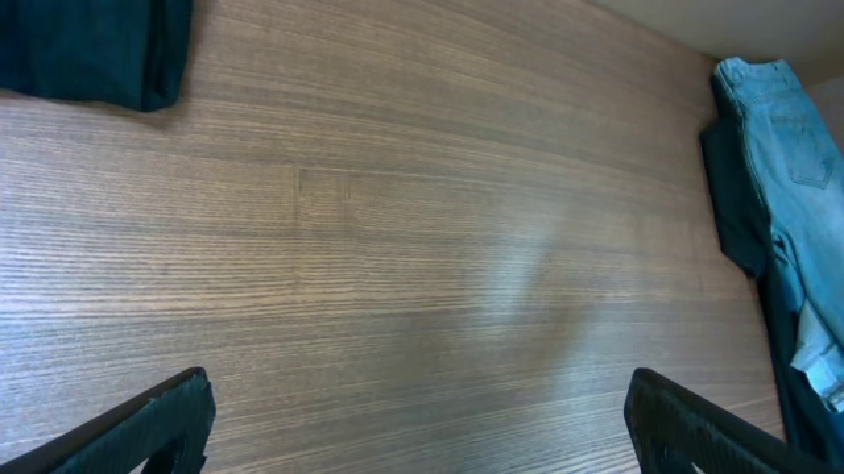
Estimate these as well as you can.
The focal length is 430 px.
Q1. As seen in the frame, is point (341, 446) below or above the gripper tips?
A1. In the frame, point (341, 446) is below the gripper tips.

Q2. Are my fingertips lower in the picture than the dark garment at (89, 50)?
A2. Yes.

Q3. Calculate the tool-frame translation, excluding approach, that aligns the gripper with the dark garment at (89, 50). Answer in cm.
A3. It's 17 cm left and 6 cm up.

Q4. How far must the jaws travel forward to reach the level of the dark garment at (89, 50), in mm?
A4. About 167 mm, forward only.

